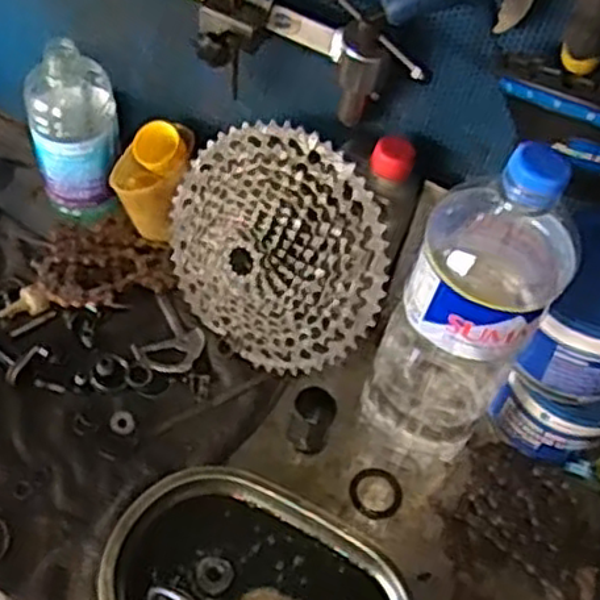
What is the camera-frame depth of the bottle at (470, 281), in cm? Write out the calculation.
Edges: (560, 155), (380, 433)
True size parallel to the image plane ≈ 22.2 cm
Apparent size = √((560 - 380)² + (433 - 155)²) = 331 px
Focal length ≈ 840 px
Depth = focal length · true size / apparent size = 840 · 22.2 / 331 = 56.3 cm
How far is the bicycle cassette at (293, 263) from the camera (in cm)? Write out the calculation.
Edges: (283, 122), (283, 374)
True size parallel to the image plane ≈ 19.7 cm
Apparent size = 374 - 122 = 252 px
Depth = focal length · true size / apparent size = 840 · 19.7 / 252 = 65.7 cm
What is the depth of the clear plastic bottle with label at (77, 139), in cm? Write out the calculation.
Edges: (56, 36), (93, 218)
True size parallel to the image plane ≈ 16.2 cm
Apparent size = √((93 - 56)² + (218 - 36)²) = 186 px
Depth = focal length · true size / apparent size = 840 · 16.2 / 186 = 73.2 cm
